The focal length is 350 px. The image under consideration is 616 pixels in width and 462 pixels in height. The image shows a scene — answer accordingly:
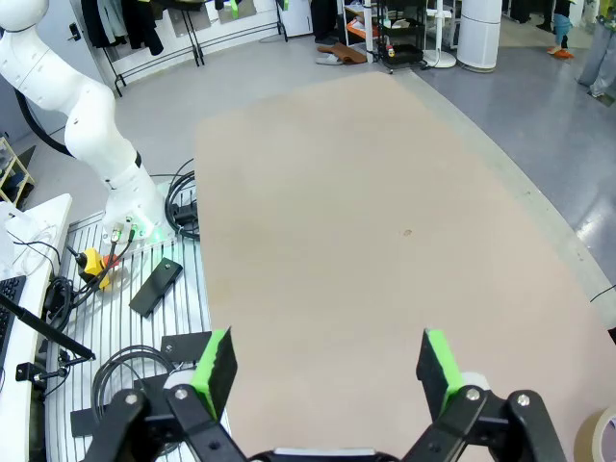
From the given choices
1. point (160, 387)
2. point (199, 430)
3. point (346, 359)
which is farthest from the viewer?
point (160, 387)

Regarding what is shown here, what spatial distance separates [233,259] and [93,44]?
143.95 inches

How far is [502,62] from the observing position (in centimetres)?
275.4

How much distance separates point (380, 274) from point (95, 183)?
8.558 ft

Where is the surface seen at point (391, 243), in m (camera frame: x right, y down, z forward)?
(0.138, 0.007, 0.563)

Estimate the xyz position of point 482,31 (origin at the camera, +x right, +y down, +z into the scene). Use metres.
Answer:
(1.481, -1.774, 2.277)

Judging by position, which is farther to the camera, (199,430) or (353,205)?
(353,205)

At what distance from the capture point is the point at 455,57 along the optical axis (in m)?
2.757

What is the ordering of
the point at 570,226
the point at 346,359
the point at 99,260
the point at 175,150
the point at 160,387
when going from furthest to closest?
the point at 175,150 > the point at 570,226 > the point at 99,260 > the point at 160,387 > the point at 346,359

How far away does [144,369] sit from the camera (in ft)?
2.042

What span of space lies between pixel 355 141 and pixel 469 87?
7.749 feet

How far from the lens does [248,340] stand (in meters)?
0.491

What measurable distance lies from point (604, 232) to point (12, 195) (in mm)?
4529

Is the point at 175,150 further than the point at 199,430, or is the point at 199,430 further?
the point at 175,150

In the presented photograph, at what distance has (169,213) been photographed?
33.19 inches

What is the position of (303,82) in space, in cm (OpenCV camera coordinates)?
(-4.3, -134.8, 273.7)

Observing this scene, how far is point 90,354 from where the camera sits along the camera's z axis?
1.849 feet

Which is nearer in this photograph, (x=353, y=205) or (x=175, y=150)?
(x=353, y=205)

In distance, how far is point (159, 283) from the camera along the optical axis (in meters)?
0.739

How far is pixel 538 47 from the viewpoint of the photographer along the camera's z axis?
119.40 inches

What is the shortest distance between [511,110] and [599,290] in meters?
1.579

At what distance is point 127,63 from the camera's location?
10.718 ft

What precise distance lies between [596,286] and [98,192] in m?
3.258
